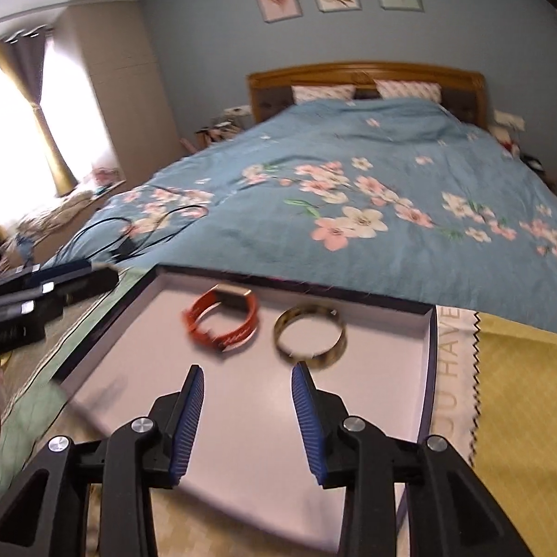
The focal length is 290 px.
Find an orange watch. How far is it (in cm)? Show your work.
Position in the image: (238, 298)
Endpoints: (193, 340), (254, 295)
Apparent size = √((254 − 193)² + (340 − 295)²) = 76 px
Physical size ≈ 6.8 cm
Depth = focal length × physical size / apparent size = 290 × 6.8 / 76 = 25.9 cm
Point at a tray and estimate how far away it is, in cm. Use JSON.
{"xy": [248, 467], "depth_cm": 16.8}
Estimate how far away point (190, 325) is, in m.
0.26
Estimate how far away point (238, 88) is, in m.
1.94
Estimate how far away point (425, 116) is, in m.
1.11
